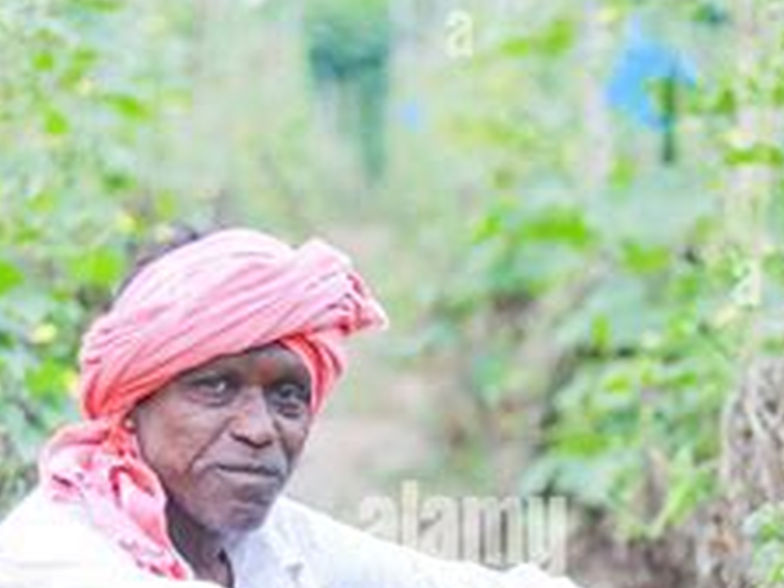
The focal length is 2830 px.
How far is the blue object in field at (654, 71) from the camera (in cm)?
576.0
